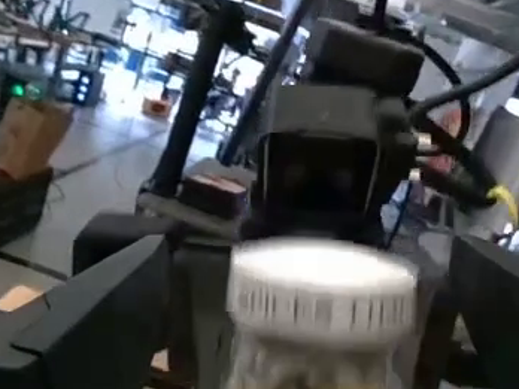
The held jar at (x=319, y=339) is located 2 centimetres from the end effector's fingertips.
